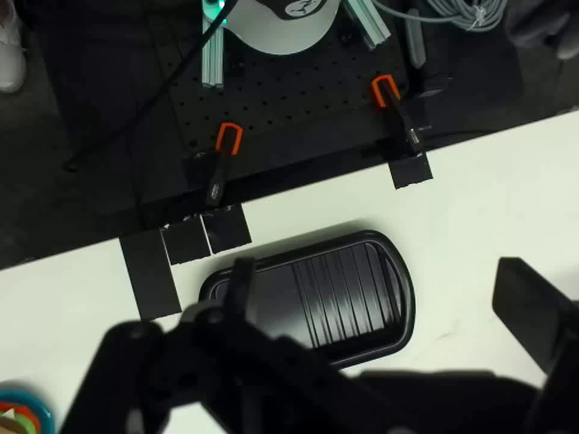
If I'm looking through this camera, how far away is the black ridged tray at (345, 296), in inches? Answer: Approx. 21.6 in
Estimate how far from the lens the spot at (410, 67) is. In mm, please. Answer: Approx. 625 mm
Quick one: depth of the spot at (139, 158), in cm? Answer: Approx. 59.4 cm
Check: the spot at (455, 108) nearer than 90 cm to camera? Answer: Yes
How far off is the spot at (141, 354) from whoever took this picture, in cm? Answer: Approx. 10.0 cm
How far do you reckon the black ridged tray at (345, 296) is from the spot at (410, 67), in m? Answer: Approx. 0.335 m
